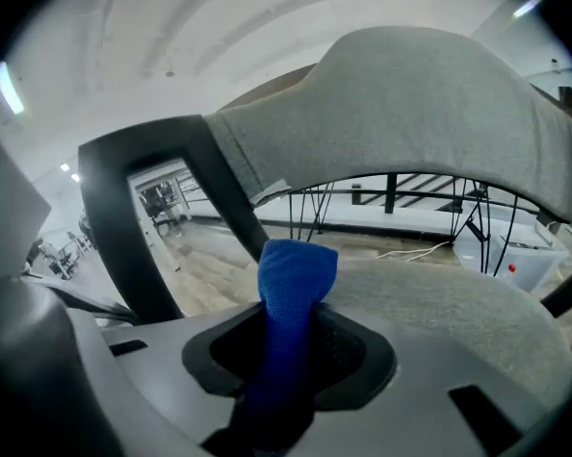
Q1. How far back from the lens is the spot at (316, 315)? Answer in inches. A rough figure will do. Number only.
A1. 3

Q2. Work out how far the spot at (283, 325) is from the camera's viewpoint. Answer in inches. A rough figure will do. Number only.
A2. 3

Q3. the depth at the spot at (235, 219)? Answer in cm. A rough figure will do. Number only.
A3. 15

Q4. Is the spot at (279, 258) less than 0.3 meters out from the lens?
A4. yes

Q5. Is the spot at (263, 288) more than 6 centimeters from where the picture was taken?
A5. yes

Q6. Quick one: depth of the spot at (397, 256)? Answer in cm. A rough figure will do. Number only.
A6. 66

